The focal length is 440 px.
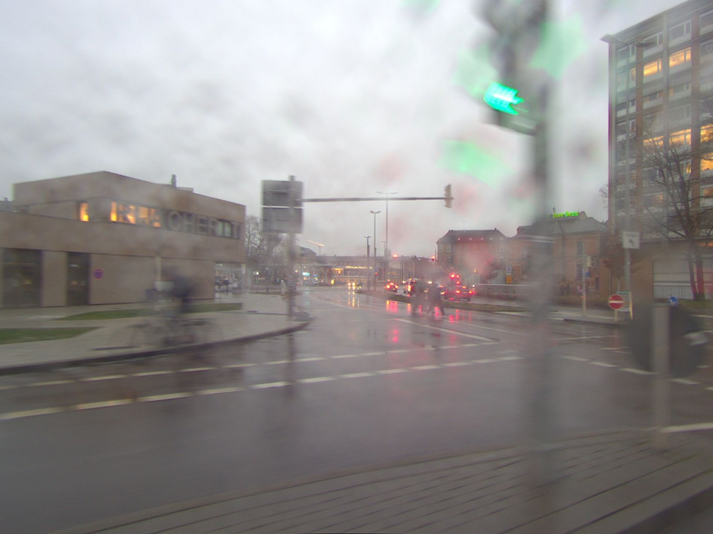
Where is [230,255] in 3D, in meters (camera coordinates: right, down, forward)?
(-10.25, -0.89, 35.50)

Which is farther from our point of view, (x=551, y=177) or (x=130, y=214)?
(x=130, y=214)

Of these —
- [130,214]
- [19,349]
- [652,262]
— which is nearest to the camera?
[19,349]

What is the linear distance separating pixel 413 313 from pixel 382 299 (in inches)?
2128

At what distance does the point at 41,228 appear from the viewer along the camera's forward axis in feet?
72.9

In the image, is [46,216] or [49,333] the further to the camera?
[46,216]

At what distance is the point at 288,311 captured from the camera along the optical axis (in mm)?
19890

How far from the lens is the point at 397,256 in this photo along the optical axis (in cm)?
7628

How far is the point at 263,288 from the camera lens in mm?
58682

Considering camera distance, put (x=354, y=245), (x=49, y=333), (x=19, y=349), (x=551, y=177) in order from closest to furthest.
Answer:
(x=551, y=177) < (x=19, y=349) < (x=49, y=333) < (x=354, y=245)

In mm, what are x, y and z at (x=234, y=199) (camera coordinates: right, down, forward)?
(-10014, -5339, 35881)

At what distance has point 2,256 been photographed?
828 inches

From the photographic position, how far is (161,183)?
2911cm

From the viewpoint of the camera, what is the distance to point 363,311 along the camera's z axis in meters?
76.3

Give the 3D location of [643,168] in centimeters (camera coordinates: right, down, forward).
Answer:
(1242, -407, 1915)

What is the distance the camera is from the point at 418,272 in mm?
21995

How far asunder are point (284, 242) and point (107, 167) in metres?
12.7

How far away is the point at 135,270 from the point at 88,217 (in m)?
4.00

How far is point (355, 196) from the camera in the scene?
20.9 m

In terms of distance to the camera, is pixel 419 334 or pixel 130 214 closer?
pixel 419 334

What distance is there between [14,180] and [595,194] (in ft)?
114

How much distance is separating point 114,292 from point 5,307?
6529 millimetres

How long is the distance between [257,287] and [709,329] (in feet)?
158
